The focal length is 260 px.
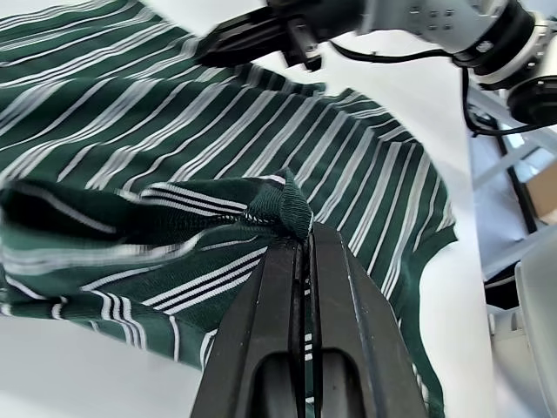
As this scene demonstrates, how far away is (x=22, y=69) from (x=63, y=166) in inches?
4.58

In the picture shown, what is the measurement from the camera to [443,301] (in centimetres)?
24.4

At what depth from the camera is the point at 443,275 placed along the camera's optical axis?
25.7 cm

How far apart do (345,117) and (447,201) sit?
15.4 centimetres

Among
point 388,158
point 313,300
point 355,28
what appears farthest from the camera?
point 388,158

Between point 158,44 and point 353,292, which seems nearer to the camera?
point 353,292

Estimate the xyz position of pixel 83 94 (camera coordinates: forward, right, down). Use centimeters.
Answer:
(21.4, -16.4, -10.4)

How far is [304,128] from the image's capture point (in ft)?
0.94

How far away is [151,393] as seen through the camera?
0.479 ft

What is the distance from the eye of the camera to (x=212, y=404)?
0.163 ft

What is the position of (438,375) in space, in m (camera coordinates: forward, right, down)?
(0.209, 0.121, 0.122)

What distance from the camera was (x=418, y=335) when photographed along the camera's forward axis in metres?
0.22

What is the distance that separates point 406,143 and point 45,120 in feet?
1.18

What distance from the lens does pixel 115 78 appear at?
0.23m

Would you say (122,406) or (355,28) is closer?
(122,406)

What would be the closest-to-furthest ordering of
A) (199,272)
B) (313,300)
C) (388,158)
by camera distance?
(313,300) < (199,272) < (388,158)

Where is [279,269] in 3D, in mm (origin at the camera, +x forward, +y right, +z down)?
(71, -2, 13)

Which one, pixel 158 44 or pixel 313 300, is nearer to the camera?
pixel 313 300

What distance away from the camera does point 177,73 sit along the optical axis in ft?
0.87

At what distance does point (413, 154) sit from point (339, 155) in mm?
107

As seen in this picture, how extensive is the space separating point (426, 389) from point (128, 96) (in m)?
0.34

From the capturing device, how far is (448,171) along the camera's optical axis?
0.34m

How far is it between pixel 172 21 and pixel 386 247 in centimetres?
35.0
